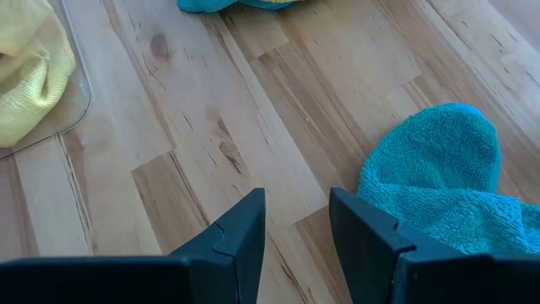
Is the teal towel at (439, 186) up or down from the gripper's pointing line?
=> Move down.
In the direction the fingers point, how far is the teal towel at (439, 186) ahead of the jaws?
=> About 8.7 cm, forward only.
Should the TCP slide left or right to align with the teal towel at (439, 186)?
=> Looks like right.
